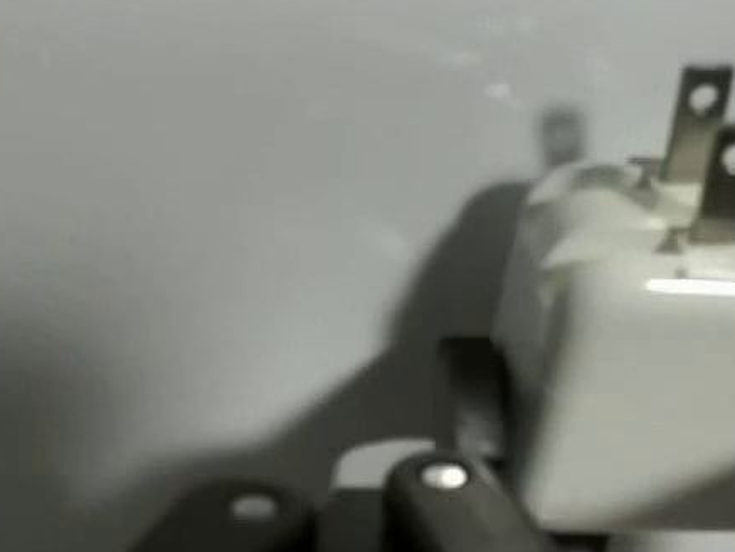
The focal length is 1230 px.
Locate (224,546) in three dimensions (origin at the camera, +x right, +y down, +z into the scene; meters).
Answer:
(-0.013, 0.024, 0.112)

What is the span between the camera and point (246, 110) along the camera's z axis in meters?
0.157

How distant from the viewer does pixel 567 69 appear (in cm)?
16.5

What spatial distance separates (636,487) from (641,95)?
5.6cm

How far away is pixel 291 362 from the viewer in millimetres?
173

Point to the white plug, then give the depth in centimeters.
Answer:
(715, 376), 13.8 centimeters

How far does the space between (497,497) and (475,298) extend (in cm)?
5.8

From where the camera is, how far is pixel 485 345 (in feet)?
0.518

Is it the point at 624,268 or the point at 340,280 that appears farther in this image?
the point at 340,280

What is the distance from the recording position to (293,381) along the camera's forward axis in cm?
17.4

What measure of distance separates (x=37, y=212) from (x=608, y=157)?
0.076 meters

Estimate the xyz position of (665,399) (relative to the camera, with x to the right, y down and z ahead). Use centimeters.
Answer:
(3.4, 1.4, 14.0)

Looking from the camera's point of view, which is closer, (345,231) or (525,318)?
(525,318)

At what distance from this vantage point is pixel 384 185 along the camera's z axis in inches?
6.52

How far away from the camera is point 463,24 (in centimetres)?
15.9

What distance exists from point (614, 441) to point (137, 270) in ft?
0.213

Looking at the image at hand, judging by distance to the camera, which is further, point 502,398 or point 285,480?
point 285,480

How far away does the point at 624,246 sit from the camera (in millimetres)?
136
